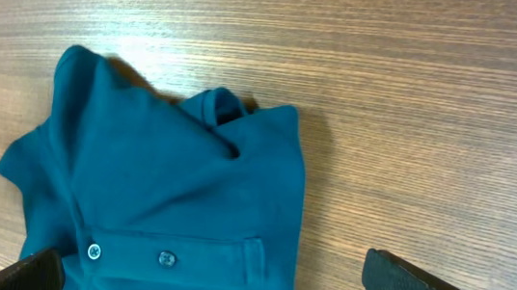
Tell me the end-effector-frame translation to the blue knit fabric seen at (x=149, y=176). 5.0 centimetres left, 3.8 centimetres down, 11.9 centimetres forward
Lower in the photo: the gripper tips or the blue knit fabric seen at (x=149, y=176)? The gripper tips
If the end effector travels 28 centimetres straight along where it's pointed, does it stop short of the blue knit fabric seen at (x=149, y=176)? No
